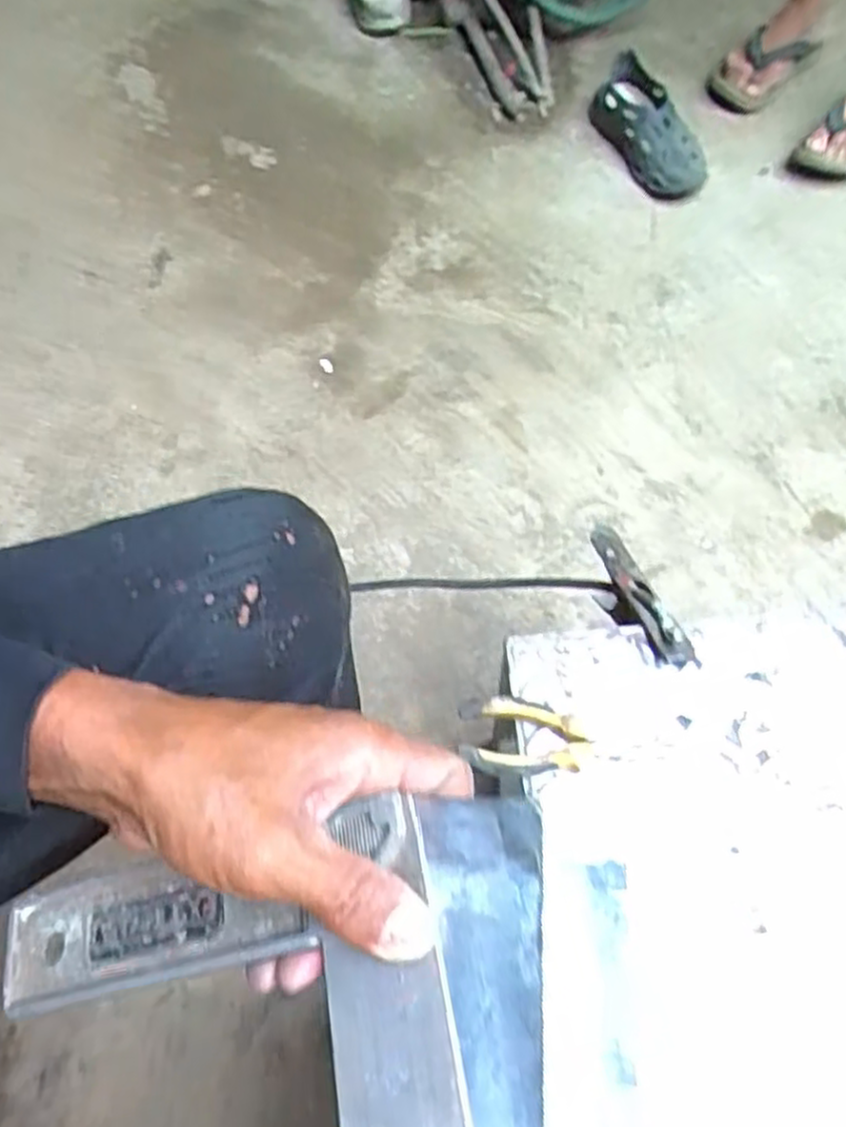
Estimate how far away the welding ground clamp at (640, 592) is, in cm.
60.8
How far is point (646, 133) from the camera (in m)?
1.206
